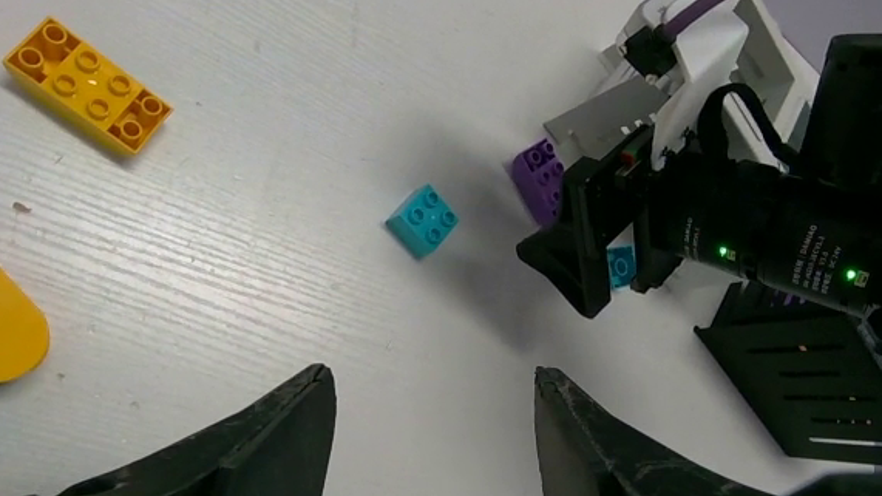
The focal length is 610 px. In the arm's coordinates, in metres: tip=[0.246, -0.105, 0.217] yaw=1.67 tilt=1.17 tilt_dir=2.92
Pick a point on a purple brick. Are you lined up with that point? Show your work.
Purple brick: pixel (536, 170)
Going straight down, the gripper lands at: (215, 400)
Error right in the picture ≈ 0.202 m
Error up in the picture ≈ 0.165 m
Picture right, in the arm's axes = (cos(yaw), sin(yaw)) = (cos(1.67), sin(1.67)) = (-0.099, 0.995)
Picture up, in the arm's axes = (-sin(yaw), cos(yaw)) = (-0.995, -0.099)
Move = error right × picture right + error up × picture up = 0.202 × (-0.099, 0.995) + 0.165 × (-0.995, -0.099) = (-0.184, 0.185) m
New position = tip + move = (0.246, -0.105) + (-0.184, 0.185) = (0.062, 0.080) m
Distance to move = √((-0.184)² + 0.185²) = 0.261 m
Lined up (within 0.02 m)? 0.261 ≥ 0.02, so no
